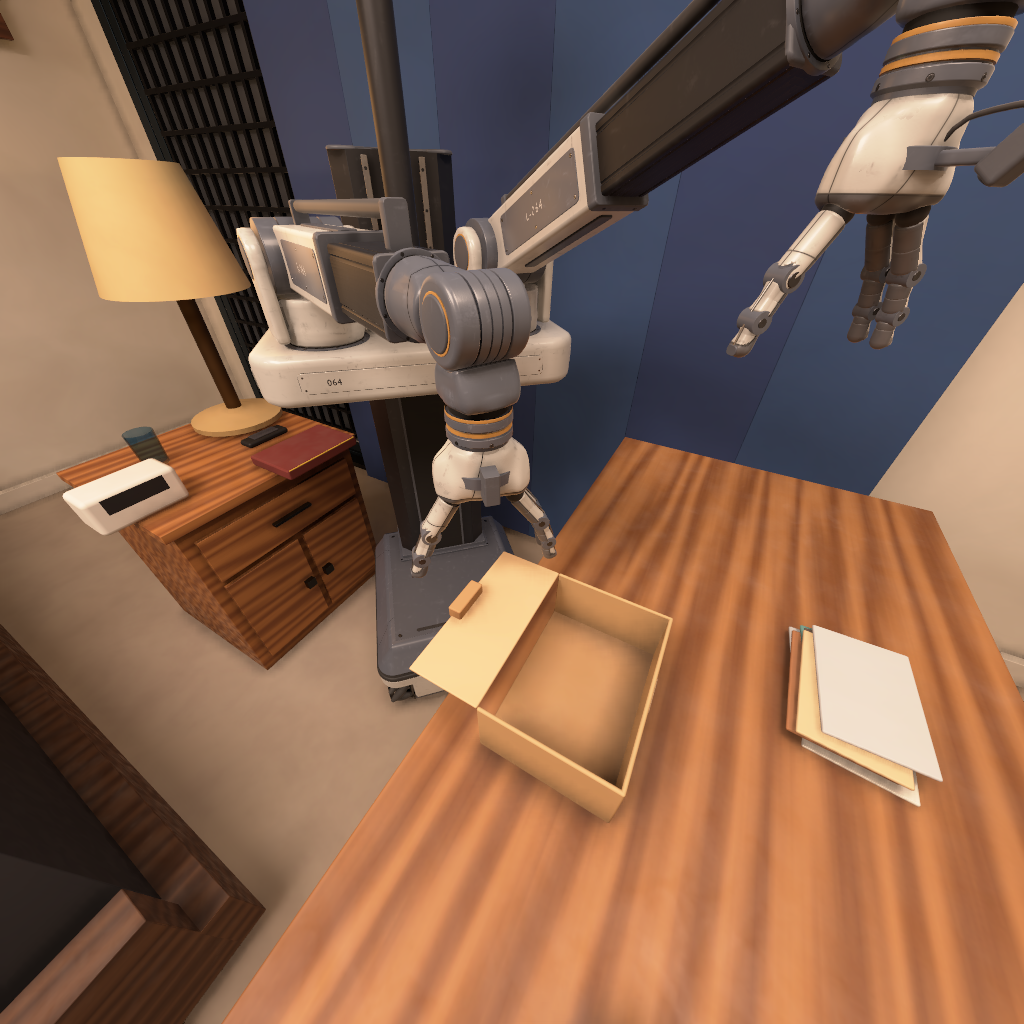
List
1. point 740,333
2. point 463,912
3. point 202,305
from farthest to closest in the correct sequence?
point 202,305 → point 740,333 → point 463,912

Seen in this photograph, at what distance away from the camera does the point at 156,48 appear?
1.45m

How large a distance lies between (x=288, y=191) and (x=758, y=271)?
1699 mm

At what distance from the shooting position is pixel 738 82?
31.4cm

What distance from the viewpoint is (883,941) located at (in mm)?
277

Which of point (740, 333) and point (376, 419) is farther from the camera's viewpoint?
point (376, 419)

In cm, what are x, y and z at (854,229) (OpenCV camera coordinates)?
(66.8, -55.1, 75.7)

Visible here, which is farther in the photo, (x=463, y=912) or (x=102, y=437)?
(x=102, y=437)

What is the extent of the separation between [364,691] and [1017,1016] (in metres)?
1.25

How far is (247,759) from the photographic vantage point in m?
1.05

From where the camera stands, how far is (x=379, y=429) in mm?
1024

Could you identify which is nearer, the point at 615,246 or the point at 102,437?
the point at 615,246

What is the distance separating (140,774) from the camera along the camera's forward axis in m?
0.97

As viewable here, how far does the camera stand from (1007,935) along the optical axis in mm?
280

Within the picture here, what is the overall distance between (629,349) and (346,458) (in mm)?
926

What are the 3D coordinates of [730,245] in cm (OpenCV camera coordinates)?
(48.2, -58.8, 85.8)

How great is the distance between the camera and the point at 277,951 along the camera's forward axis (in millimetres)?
271

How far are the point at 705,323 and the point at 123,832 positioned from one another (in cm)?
165.9

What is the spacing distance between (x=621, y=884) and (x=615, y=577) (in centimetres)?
31.8

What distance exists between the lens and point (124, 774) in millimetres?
854

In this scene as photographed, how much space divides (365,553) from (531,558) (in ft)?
2.18

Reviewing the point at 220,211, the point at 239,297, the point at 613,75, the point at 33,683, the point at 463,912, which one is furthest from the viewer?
the point at 239,297

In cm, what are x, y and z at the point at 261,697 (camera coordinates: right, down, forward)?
(-76.3, 56.5, 118.3)
